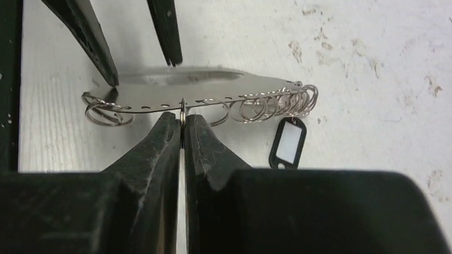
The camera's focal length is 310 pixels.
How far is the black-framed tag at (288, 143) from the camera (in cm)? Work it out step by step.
Actual size ≈ 2.2 cm
Endpoints: (274, 139), (302, 147)
Size in pixels = √((302 - 274)² + (147 - 139)²) = 29 px
Distance = focal length · actual size / size in pixels = 310 · 2.2 / 29 = 23.5 cm
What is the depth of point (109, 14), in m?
0.260
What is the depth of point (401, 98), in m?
0.269
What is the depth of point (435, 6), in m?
0.327
